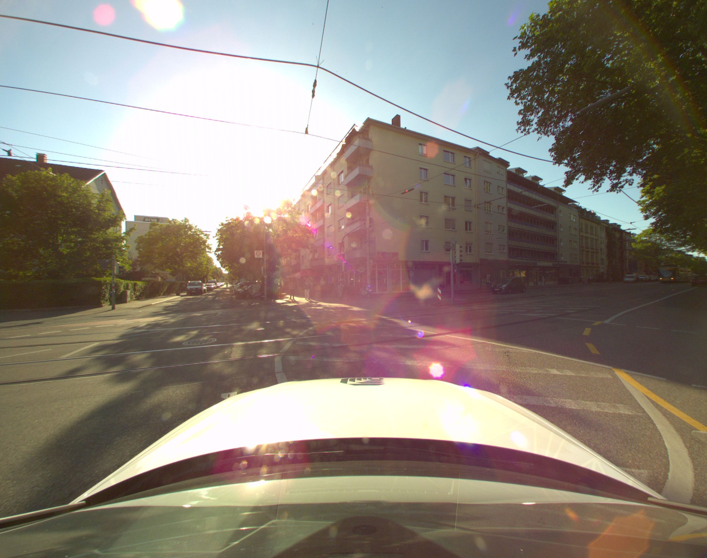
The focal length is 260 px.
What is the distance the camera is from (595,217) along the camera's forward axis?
207 feet

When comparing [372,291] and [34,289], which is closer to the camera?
[34,289]

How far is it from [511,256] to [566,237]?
22.2 meters

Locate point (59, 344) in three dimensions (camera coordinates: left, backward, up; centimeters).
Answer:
(808, -715, -180)

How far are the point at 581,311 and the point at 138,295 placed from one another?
3435 cm

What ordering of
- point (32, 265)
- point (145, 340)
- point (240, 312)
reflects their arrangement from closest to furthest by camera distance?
point (145, 340) → point (240, 312) → point (32, 265)

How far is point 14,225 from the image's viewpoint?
18647 millimetres

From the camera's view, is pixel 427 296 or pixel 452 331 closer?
pixel 452 331

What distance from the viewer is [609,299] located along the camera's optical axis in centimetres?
1755

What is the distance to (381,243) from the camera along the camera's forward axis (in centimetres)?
2727

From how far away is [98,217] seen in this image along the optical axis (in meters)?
23.0

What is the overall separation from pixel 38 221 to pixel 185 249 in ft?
115

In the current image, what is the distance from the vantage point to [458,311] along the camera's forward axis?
41.7ft

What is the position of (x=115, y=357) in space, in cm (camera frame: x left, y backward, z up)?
(533, -579, -173)

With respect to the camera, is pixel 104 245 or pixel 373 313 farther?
pixel 104 245

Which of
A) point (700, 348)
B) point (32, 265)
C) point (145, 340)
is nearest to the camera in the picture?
point (700, 348)

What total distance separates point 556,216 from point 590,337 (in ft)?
175

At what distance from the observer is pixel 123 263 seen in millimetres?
22449

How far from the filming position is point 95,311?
1716 centimetres

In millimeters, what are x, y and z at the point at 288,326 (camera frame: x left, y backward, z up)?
(2452, -9301, -1710)

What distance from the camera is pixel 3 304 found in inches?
629

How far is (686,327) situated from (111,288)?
2760 centimetres

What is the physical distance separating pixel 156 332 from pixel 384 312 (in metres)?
8.84
